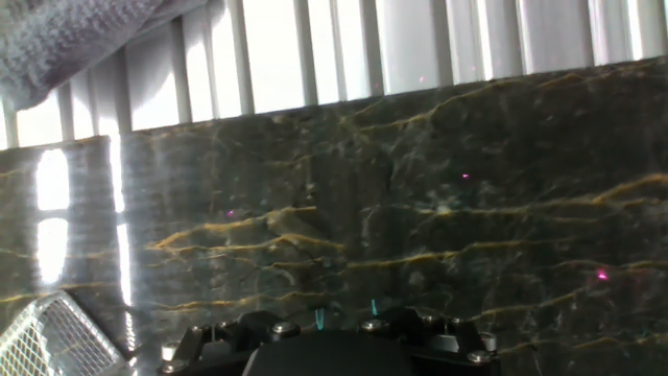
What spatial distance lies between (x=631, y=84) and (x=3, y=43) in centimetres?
33.4

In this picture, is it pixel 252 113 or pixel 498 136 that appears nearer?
pixel 498 136

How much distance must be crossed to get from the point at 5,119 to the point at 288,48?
0.19 m

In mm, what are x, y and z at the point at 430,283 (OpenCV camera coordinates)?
(54, 58, 274)

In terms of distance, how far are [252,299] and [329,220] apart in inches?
2.66

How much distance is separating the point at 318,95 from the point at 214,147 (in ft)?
0.23

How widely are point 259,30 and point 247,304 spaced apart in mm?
167

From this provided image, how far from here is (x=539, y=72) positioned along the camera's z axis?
0.870 ft

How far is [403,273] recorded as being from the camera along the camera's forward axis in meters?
0.28

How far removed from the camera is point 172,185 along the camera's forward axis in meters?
0.29

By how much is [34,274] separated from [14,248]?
0.073ft

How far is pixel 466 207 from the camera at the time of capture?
0.888 ft

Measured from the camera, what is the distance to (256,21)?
0.945ft

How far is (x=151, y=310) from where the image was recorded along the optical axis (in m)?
0.30

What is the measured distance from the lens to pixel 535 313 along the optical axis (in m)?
0.27

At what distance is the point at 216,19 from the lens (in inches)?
11.46

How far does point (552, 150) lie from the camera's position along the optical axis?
0.26 m

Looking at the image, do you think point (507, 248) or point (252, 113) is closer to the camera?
point (507, 248)

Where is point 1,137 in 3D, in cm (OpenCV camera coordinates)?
(-22.0, -3.0, 31.0)

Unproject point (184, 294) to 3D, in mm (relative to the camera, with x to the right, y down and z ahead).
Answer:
(-95, 68, 293)
